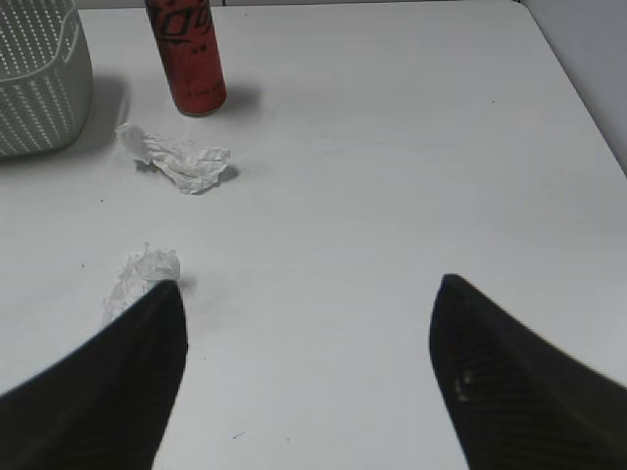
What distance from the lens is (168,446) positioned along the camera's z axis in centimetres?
30.3

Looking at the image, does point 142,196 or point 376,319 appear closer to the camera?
point 376,319

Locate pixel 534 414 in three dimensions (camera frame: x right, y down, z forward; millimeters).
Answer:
(33, 30, 72)

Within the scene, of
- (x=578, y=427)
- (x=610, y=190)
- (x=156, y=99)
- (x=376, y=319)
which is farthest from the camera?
(x=156, y=99)

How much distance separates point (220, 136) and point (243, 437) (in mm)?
288

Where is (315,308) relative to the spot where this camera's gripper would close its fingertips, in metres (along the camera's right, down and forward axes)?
(0.001, 0.043, 0.238)

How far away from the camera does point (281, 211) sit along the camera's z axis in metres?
0.420

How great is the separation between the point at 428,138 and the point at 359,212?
11.9 cm

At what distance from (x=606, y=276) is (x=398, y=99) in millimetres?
261

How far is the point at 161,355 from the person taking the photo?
0.334 ft

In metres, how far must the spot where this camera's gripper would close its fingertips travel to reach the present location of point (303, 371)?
0.223

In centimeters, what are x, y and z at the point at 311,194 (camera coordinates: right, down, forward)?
(-0.4, -2.1, 43.2)

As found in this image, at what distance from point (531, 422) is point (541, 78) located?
536 millimetres

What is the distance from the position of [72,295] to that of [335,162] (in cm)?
25.0

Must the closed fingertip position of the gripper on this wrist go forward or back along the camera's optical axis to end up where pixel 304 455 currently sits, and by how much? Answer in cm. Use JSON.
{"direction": "forward", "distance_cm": 17.5}

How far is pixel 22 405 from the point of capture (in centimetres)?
6.9

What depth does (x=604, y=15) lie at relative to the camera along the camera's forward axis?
0.497 meters

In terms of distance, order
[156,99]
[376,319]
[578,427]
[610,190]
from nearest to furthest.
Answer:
[578,427] < [376,319] < [610,190] < [156,99]

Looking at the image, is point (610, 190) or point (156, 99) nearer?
point (610, 190)

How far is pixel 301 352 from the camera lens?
338 millimetres

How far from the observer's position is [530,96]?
51.1cm

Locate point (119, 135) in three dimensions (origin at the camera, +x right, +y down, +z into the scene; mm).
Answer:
(-174, -72, 428)

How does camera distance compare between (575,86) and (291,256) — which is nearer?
(291,256)

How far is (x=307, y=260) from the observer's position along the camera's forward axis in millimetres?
386

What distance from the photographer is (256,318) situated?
0.355 m

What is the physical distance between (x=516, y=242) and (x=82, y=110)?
1.371ft

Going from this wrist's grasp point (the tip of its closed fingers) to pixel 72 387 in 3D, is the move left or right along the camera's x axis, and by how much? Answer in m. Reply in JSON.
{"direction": "left", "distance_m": 0.036}
